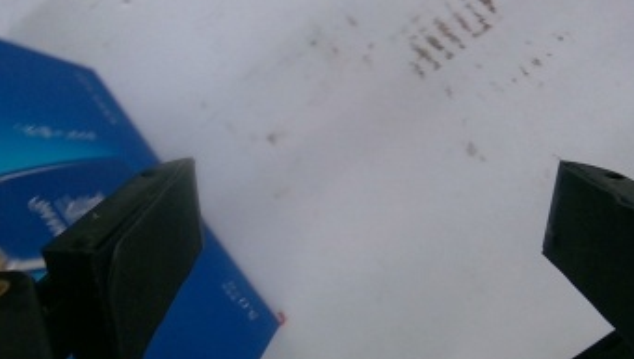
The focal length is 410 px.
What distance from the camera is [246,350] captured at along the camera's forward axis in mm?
251

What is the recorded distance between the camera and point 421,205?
289mm

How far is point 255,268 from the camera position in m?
0.310

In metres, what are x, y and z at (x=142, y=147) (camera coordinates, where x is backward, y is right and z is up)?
(-0.301, -0.128, 0.024)

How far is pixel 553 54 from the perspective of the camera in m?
0.268

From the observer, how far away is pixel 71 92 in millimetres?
266

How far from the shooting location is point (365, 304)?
30.0cm

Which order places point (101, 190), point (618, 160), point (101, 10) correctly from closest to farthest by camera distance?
point (101, 190) → point (618, 160) → point (101, 10)

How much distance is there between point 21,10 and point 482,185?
380 mm

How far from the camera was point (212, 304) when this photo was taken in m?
0.253

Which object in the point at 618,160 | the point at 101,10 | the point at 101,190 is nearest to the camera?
the point at 101,190

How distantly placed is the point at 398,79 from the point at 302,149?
8.6 cm

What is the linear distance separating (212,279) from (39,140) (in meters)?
0.128

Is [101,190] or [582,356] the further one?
[582,356]

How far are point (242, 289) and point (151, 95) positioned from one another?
0.529 feet

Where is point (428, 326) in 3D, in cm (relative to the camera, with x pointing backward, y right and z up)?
(-29.5, 8.2, -10.7)

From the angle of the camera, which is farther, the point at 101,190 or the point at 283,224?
the point at 283,224

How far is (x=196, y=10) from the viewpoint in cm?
30.2

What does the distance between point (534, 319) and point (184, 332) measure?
23.5 cm

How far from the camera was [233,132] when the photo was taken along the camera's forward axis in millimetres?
304

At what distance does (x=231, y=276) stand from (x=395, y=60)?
7.61 inches

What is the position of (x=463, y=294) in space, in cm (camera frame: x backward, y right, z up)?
(-29.0, 10.6, -8.3)

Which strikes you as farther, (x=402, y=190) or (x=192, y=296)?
(x=402, y=190)
